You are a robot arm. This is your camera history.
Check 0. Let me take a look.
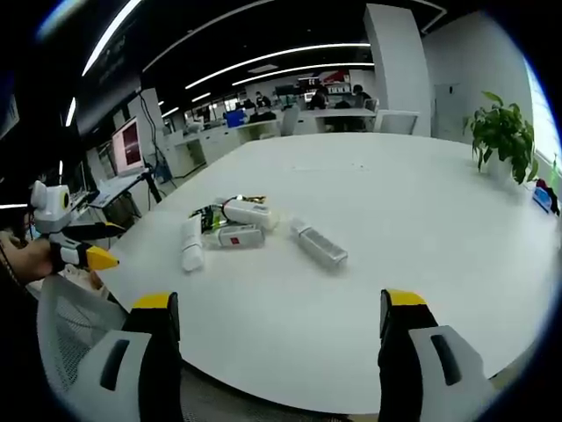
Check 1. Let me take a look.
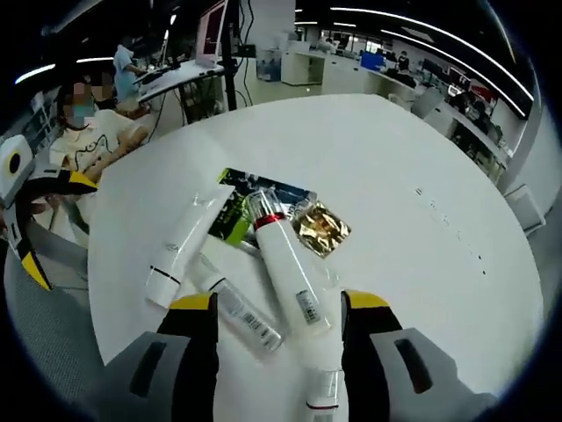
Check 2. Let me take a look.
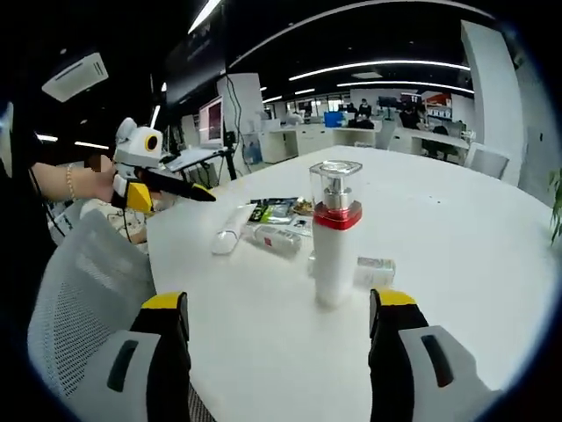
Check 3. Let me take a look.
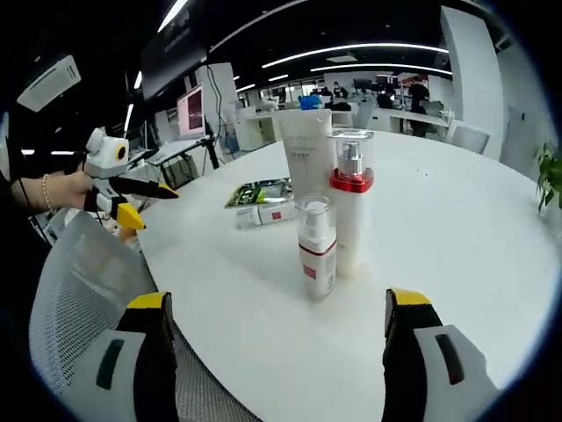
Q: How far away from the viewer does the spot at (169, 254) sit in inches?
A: roughly 12.4 inches
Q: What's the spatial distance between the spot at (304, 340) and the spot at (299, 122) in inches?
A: roughly 8.7 inches
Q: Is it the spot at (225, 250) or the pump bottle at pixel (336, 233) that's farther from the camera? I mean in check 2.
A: the spot at (225, 250)
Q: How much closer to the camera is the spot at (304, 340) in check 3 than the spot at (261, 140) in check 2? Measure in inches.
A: 144.7 inches
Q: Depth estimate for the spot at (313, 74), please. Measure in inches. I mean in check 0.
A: roughly 192.3 inches
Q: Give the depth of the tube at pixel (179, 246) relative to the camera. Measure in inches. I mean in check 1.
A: roughly 7.4 inches
